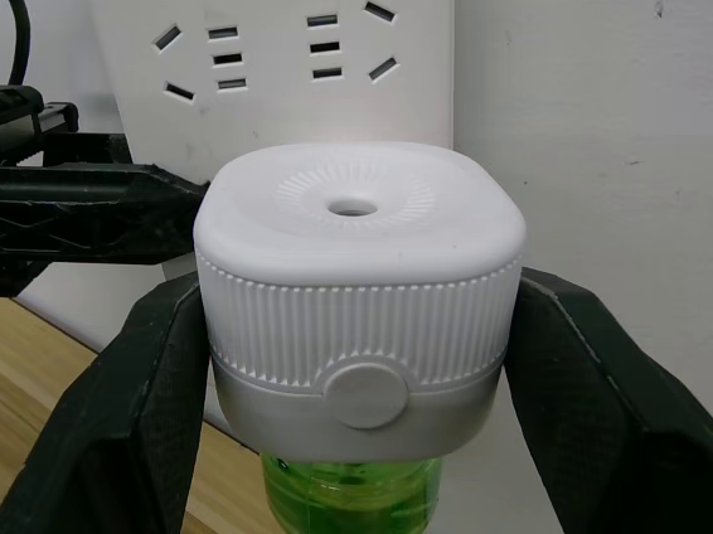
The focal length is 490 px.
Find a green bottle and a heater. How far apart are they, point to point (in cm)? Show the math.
Green bottle: at (348, 491), depth ≈ 9.4 cm
Heater: at (358, 295), depth ≈ 6.9 cm
Gap across the image ≈ 4.1 cm
Depth gap = 9.4 - 6.9 = 2.5 cm
Straight-line distance = √(gap across the image² + depth gap²) = √(4.1² + 2.5²) = 4.8 cm
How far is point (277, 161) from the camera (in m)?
0.105
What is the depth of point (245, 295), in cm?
7.3
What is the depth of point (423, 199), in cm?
8.8
